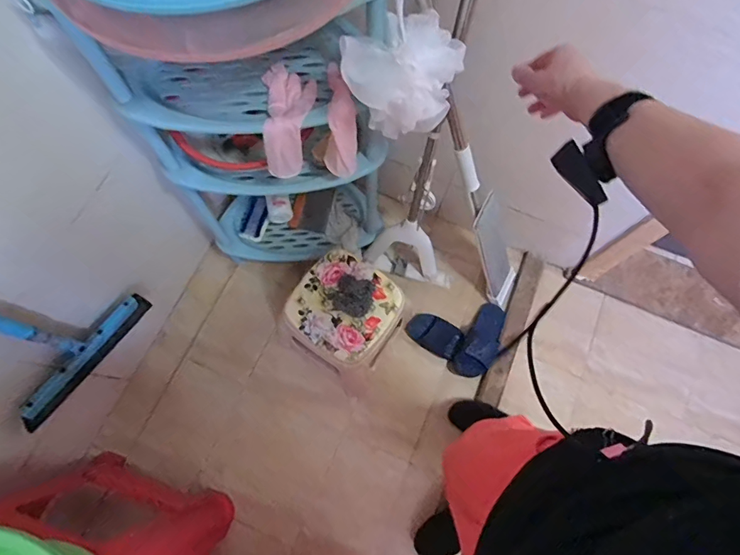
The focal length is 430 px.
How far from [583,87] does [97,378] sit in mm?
1231

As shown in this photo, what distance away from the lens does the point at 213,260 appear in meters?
1.365

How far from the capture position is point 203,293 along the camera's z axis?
133.2cm

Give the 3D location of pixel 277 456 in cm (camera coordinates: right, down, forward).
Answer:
(-25.5, 49.4, 119.1)

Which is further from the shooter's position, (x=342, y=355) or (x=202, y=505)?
(x=202, y=505)

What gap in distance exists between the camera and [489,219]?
3.752 feet

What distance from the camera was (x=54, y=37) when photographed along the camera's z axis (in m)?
0.605

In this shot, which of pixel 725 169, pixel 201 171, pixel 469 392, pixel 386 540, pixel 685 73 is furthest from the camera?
pixel 469 392

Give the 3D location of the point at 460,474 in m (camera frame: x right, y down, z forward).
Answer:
(0.130, 0.285, 0.624)

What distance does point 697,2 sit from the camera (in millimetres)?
605

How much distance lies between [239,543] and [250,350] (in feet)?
1.619

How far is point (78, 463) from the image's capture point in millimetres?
1040

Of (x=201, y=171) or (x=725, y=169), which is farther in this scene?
(x=201, y=171)

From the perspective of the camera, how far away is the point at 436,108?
0.670m

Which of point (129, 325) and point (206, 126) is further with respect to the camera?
point (129, 325)

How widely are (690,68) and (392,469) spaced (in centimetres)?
105.2

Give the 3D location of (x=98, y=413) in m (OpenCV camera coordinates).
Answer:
(-0.697, 0.350, 1.115)

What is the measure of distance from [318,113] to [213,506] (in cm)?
101.1

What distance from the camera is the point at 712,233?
30.1 cm

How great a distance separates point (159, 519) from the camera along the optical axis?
1.056 m

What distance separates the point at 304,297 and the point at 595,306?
0.895 metres

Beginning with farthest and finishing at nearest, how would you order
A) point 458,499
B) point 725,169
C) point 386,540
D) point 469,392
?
1. point 469,392
2. point 386,540
3. point 458,499
4. point 725,169

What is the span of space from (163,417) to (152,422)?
0.028 m
